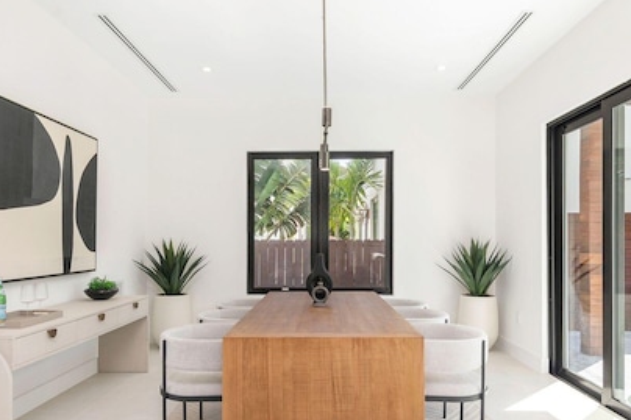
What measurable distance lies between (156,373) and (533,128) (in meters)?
3.99

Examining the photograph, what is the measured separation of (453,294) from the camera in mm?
5775

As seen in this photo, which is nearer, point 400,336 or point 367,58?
point 400,336

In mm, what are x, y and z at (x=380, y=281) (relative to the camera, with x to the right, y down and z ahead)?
(725, 806, 5884)

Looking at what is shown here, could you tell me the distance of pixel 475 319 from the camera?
5.22 m

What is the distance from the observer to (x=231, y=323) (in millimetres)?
3092

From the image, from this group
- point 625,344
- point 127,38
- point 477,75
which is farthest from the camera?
point 477,75

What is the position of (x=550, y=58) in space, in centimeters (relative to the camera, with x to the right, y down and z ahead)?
(197, -126, 450)

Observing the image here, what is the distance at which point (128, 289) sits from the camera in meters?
5.33

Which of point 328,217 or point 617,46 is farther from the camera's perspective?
point 328,217

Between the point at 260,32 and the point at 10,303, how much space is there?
8.49 ft

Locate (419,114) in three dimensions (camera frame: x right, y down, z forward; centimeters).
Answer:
(114, -103, 589)

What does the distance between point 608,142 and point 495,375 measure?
2095mm

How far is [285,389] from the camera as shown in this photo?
2.35 metres

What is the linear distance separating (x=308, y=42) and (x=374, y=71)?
913 mm

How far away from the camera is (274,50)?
15.1 ft

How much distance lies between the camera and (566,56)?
4.20 meters

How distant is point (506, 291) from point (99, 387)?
3.90m

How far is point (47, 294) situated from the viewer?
149 inches

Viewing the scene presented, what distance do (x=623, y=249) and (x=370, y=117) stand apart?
10.2ft

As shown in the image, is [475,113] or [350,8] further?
[475,113]

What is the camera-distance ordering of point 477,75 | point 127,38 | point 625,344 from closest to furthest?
point 625,344, point 127,38, point 477,75

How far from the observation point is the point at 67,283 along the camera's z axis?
4102 millimetres
